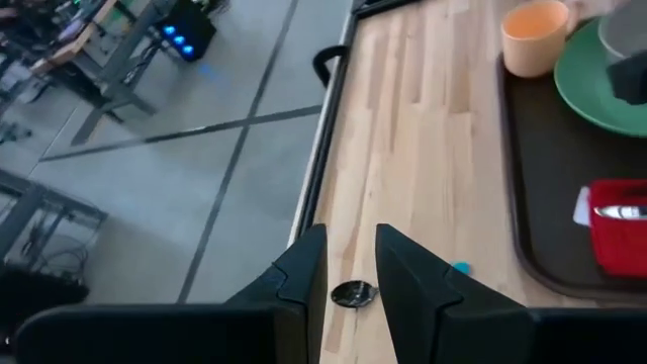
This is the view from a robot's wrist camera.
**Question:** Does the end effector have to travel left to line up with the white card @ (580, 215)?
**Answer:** No.

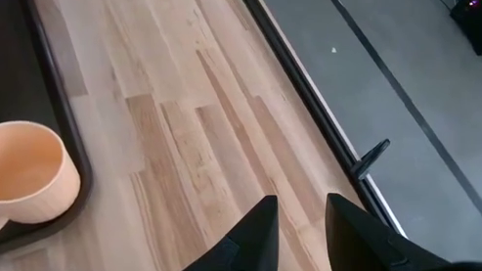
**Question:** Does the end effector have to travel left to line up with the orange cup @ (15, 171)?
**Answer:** Yes.

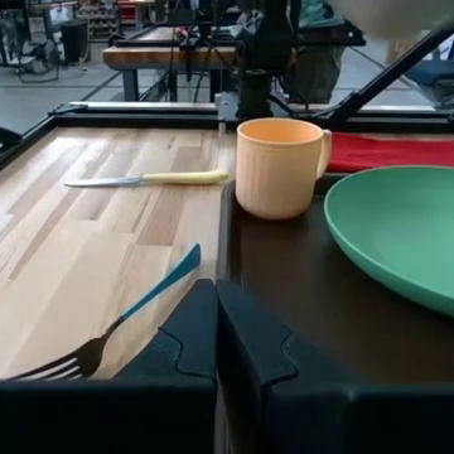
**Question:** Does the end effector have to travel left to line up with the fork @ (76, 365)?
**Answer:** Yes.

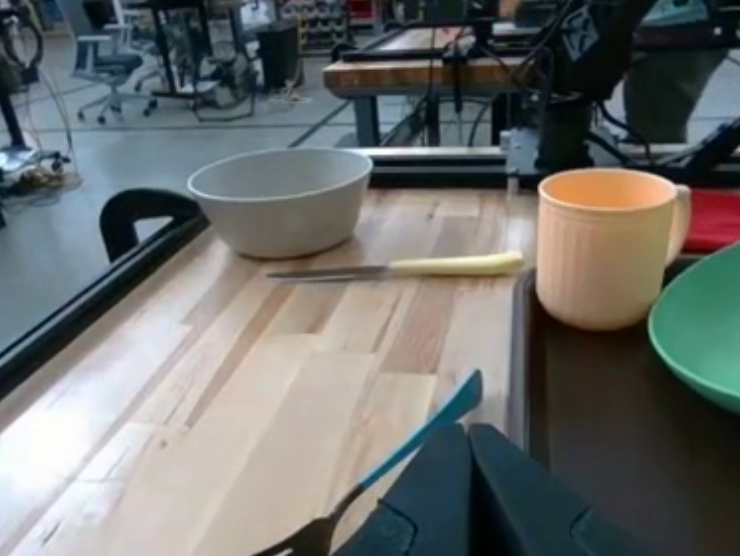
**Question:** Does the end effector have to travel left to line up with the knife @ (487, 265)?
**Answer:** No.

